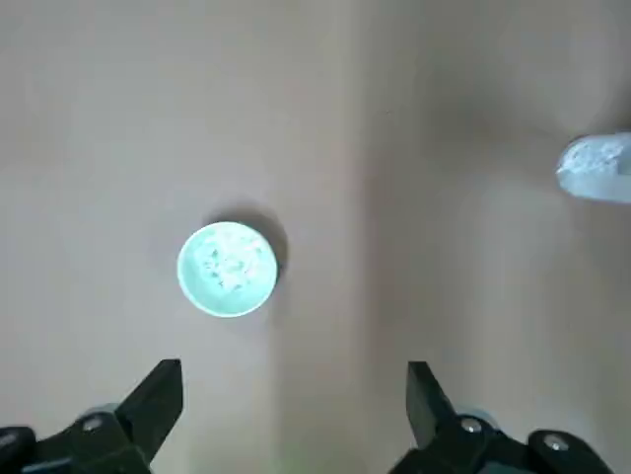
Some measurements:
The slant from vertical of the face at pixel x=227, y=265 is 89 degrees.
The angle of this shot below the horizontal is 81 degrees.
